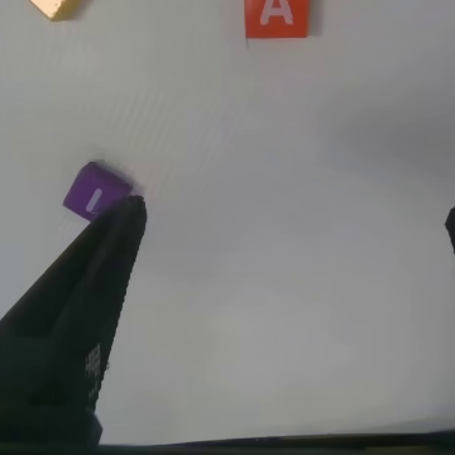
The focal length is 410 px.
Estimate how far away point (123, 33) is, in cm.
21.2
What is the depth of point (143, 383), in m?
0.342
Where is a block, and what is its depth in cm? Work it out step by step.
Position in the image: (99, 187)
Endpoints: (84, 216), (111, 171)
Size in the image = sqrt((111 - 84)^2 + (216 - 171)^2) = 52 px
True size ≈ 3.3 cm
Distance = focal length * true size / size in the image = 410 * 3.3 / 52 = 26.0 cm
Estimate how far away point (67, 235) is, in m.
0.274
